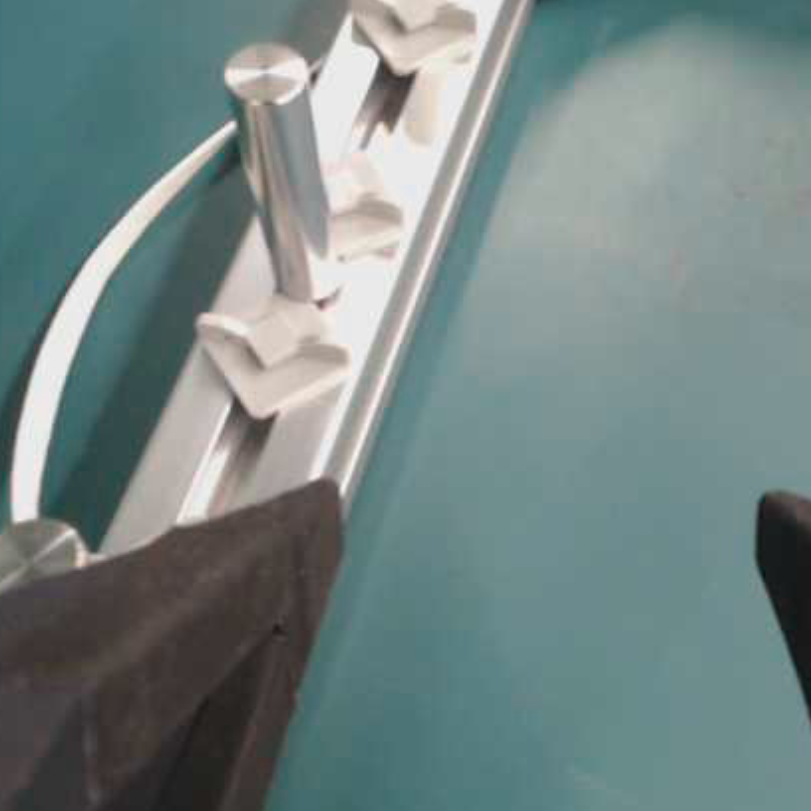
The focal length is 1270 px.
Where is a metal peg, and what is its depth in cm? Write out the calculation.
Pixel: (267, 74)
Edge pixels: (249, 181), (319, 165)
Size in the image = sqrt((319 - 249)^2 + (181 - 165)^2) = 72 px
Real size ≈ 1.0 cm
Distance from the camera = focal length * real size / size in the image = 1270 * 1.0 / 72 = 17.6 cm
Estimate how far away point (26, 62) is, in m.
0.28
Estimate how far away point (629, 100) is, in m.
0.28
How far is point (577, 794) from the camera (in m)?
0.21
